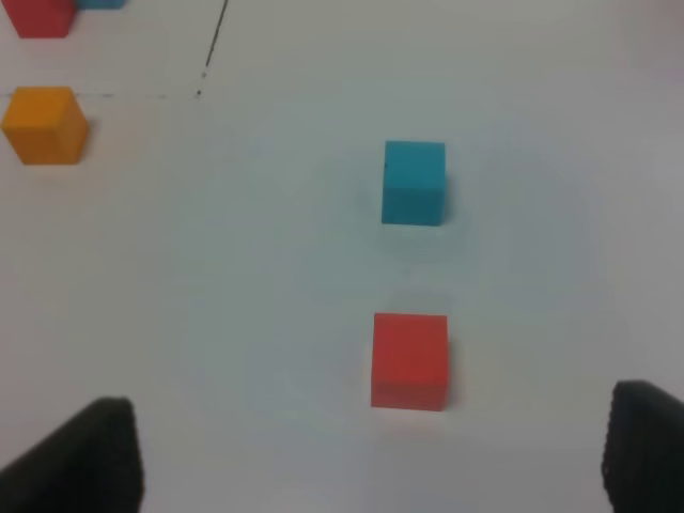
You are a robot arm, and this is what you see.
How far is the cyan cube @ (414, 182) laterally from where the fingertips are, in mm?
51 mm right.
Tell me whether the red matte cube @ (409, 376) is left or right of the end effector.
That's right.
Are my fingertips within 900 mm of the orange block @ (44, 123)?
Yes
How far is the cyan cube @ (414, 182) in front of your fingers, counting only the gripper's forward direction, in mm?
Something like 300 mm.
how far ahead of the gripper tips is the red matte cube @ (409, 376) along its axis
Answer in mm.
Approximately 190 mm.
